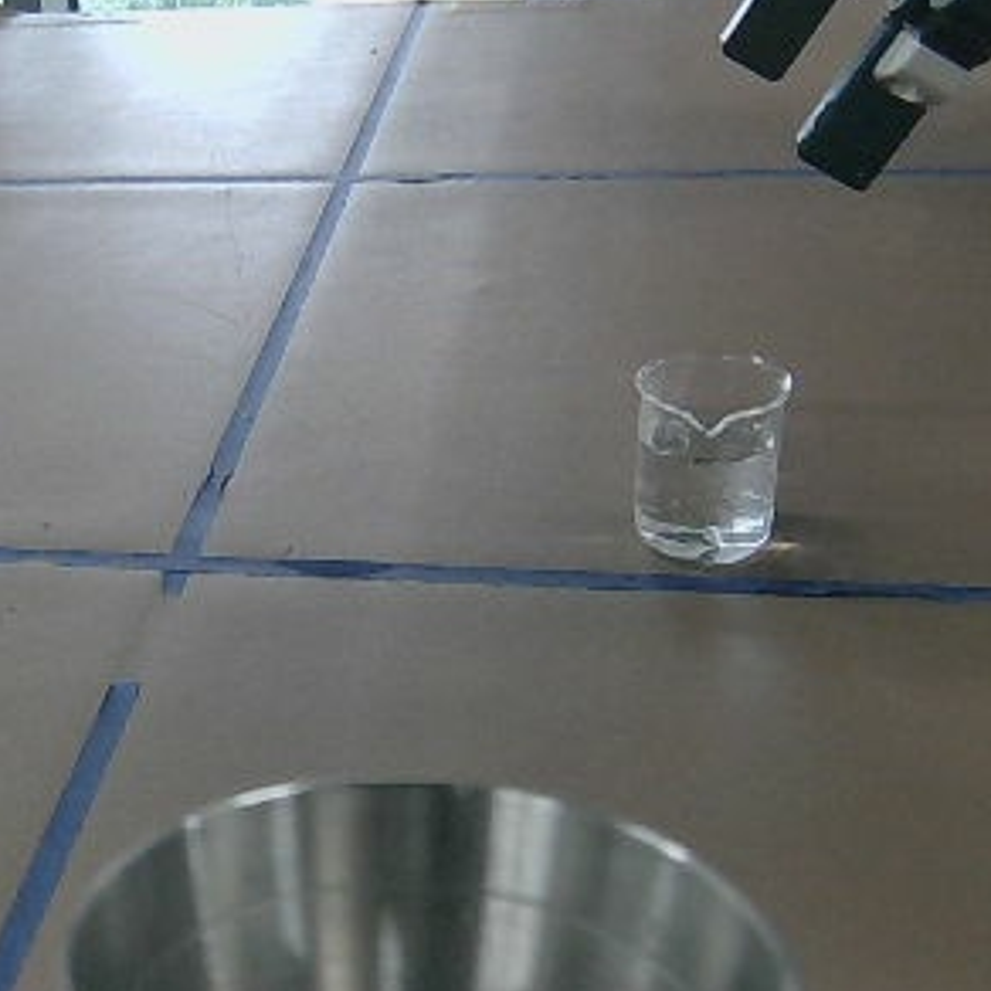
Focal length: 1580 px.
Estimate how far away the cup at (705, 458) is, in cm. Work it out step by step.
Actual span ≈ 4.4 cm
Opposite edges: (639, 458), (775, 458)
Span in pixels = 775 - 639 = 136 px
Depth = focal length · actual span / span in pixels = 1580 · 4.4 / 136 = 51.1 cm
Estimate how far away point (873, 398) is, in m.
0.63
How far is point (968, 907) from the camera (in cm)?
39.9
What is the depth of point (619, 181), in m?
0.85
